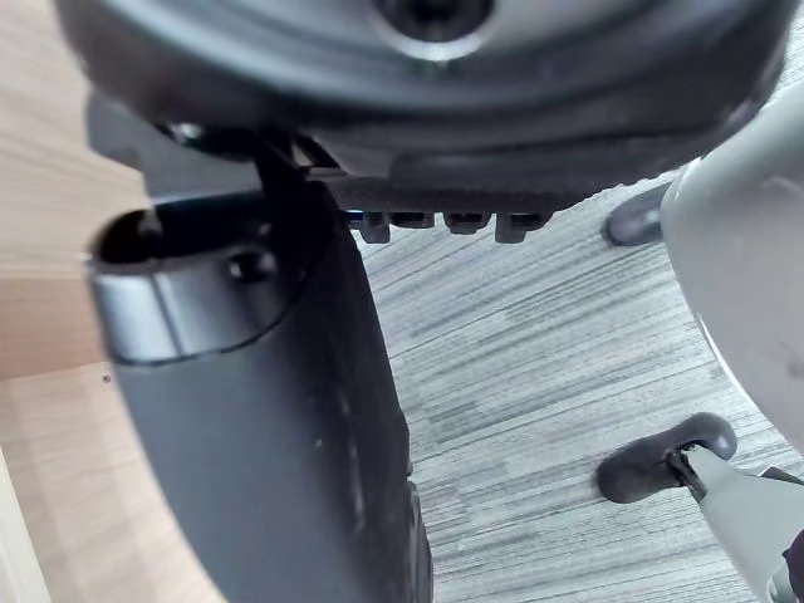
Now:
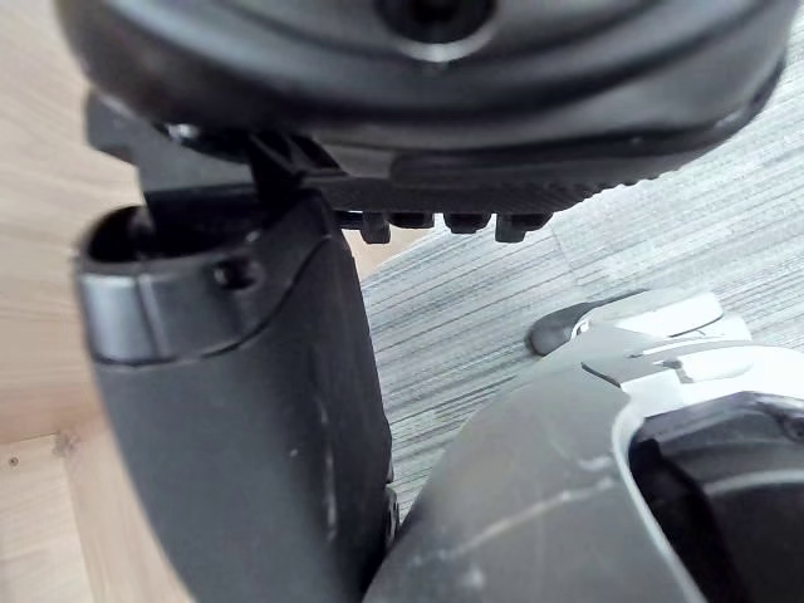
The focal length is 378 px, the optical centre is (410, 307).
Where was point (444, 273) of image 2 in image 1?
hidden
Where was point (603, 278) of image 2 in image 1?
hidden
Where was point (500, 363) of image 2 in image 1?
[576, 257]
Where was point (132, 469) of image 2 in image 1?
moved
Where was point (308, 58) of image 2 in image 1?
moved
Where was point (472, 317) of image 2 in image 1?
hidden
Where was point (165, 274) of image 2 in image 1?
moved
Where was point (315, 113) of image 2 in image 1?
on the gripper
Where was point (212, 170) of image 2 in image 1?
moved
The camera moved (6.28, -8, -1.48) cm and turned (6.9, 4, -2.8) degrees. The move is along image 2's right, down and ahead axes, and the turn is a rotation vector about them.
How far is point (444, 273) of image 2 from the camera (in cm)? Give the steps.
Match in image 1: hidden, so can't triangulate
Depth ~ 61.5 cm
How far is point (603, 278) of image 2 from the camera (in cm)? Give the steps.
Match in image 1: hidden, so can't triangulate
Depth ~ 54.6 cm
